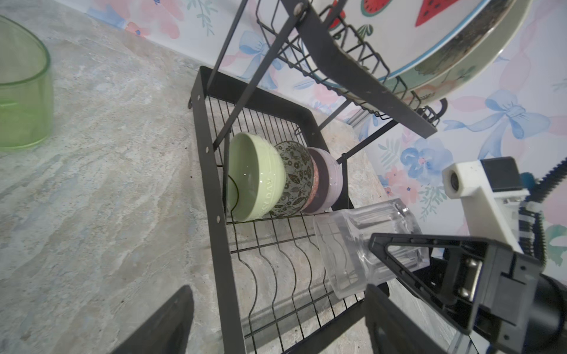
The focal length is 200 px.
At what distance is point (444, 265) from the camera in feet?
0.57

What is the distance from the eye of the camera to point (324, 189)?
1.039 ft

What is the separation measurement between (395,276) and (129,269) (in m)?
0.27

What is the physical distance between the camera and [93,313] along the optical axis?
18.3 cm

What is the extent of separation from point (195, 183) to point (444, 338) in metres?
0.69

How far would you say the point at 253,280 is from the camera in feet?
0.94

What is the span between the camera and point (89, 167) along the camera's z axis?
23.4 centimetres

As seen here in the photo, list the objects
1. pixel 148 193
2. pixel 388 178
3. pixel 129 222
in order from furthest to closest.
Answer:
pixel 388 178 > pixel 148 193 > pixel 129 222

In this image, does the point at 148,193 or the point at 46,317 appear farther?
the point at 148,193

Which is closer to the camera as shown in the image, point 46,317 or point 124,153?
point 46,317

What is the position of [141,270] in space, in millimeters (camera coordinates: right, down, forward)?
(-152, 91, 218)

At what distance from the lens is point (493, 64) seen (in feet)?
1.83

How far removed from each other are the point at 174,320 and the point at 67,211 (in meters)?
0.22

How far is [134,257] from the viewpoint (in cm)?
22.0

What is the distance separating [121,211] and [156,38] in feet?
1.20

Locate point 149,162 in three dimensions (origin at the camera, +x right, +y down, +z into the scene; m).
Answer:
(-0.181, -0.025, 0.277)

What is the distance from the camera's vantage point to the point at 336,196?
0.33 metres
